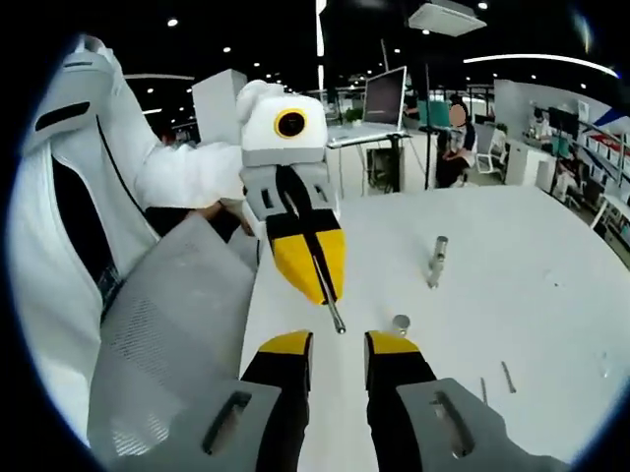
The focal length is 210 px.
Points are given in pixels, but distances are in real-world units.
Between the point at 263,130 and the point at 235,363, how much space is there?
0.31 m

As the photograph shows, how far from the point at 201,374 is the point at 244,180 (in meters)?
0.26

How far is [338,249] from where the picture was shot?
141 mm

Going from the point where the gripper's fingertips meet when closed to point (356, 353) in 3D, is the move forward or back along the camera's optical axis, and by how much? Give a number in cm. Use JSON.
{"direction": "forward", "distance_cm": 11.0}

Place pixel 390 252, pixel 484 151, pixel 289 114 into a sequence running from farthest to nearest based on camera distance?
pixel 484 151 → pixel 390 252 → pixel 289 114

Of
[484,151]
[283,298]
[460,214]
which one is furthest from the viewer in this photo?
[484,151]

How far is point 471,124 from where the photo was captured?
5.043 ft

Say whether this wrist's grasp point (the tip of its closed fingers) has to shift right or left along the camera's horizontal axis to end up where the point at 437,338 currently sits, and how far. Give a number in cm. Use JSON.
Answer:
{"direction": "right", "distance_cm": 14.3}

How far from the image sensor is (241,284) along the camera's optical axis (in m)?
0.35

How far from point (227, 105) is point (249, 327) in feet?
14.72

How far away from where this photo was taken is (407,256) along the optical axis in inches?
14.73

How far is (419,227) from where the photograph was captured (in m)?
0.45

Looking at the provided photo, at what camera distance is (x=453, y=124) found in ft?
4.52

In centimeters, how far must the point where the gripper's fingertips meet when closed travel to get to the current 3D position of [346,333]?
15.3

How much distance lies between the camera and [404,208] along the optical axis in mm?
525

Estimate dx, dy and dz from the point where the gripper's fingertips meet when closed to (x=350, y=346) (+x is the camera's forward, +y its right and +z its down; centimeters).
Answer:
(12.0, 2.7, 7.6)

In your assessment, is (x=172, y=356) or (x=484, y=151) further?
(x=484, y=151)

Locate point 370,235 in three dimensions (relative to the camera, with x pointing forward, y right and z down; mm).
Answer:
(445, 94, -11)

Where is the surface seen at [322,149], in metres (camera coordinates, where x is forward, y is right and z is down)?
(0.179, -0.004, -0.083)

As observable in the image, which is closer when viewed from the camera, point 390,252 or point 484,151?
point 390,252

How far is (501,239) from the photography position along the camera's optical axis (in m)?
0.36

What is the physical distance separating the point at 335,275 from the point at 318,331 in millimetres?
176

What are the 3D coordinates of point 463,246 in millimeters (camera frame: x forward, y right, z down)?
(370, 283, 12)

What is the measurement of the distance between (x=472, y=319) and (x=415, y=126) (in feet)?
8.27

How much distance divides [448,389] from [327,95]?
17.590 feet

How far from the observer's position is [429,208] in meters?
0.51
